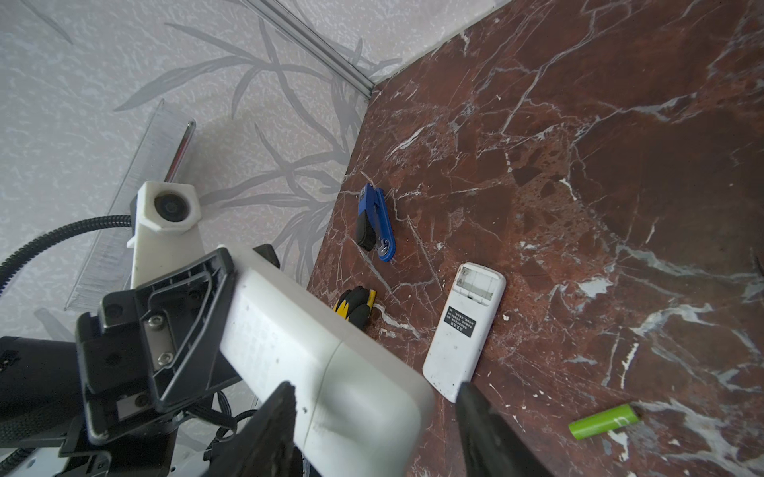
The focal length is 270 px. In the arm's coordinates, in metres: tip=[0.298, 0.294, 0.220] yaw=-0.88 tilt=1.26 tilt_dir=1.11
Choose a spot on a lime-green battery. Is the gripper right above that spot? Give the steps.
Lime-green battery: pixel (603, 421)
Where the gripper would land: (368, 394)
Error right in the picture ≈ 0.011 m
Error up in the picture ≈ -0.008 m
Picture right, in the arm's axes = (cos(yaw), sin(yaw)) = (cos(-0.88), sin(-0.88)) = (0.637, -0.771)
Picture up, in the arm's axes = (-sin(yaw), cos(yaw)) = (0.771, 0.637)
Move = error right × picture right + error up × picture up = 0.011 × (0.637, -0.771) + (-0.008) × (0.771, 0.637) = (0.001, -0.014) m
Target = tip + move = (0.298, 0.294) + (0.001, -0.014) = (0.299, 0.280) m
Distance to move = √(0.001² + (-0.014)²) = 0.014 m
Lined up (within 0.02 m)? 0.014 < 0.02, so yes
